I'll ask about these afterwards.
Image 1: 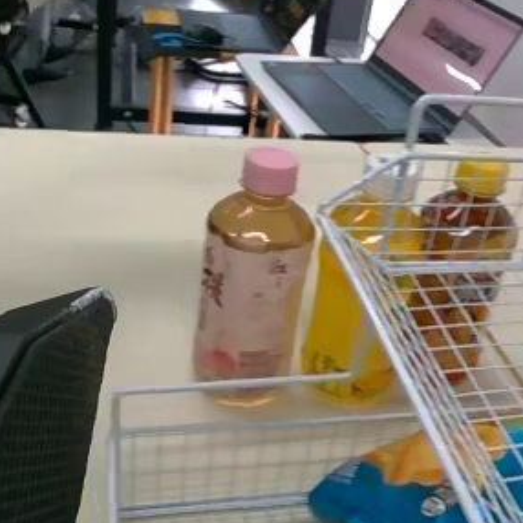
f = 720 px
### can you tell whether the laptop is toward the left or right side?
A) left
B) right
B) right

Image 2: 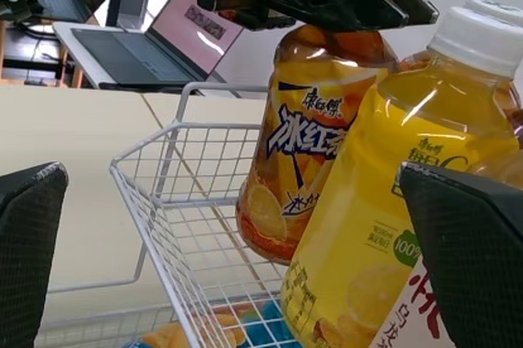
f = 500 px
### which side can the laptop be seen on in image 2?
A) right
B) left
B) left

